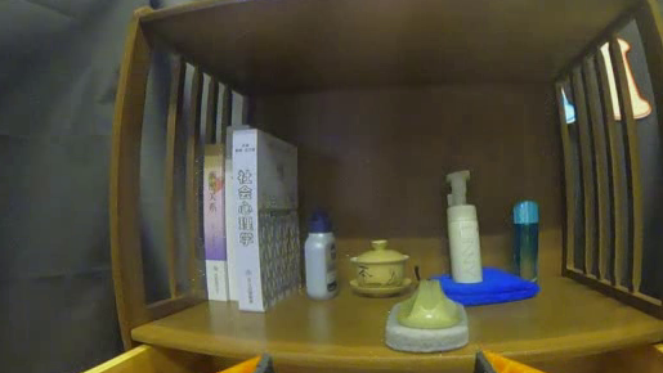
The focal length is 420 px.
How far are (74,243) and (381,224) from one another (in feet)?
2.352

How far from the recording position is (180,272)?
19.17 inches

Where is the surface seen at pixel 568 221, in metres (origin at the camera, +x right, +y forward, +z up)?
(0.369, 0.585, -0.065)

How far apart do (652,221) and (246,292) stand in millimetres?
1099

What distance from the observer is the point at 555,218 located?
2.022 feet

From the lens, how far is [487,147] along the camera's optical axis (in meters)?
0.648

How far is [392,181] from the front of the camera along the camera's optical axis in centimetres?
67.2

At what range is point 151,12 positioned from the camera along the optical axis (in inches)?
15.71

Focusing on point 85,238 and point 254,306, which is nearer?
point 254,306

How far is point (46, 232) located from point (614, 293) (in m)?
1.059

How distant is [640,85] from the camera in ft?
3.273

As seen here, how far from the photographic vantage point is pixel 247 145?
496 mm

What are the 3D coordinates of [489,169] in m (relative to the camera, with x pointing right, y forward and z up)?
(0.254, 0.645, 0.032)

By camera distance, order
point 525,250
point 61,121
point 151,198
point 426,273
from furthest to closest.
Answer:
1. point 151,198
2. point 61,121
3. point 426,273
4. point 525,250

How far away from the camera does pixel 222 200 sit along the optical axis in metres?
0.538

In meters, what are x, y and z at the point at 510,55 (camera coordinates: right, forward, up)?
(0.241, 0.513, 0.206)

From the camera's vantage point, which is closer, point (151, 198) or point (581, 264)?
point (581, 264)

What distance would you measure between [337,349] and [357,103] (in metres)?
0.475

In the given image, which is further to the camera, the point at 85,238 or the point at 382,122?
the point at 85,238

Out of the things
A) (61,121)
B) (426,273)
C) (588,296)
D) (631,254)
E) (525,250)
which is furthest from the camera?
(61,121)

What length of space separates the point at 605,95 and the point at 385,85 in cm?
35.2

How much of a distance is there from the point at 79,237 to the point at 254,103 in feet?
1.869

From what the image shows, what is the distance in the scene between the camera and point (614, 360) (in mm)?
348
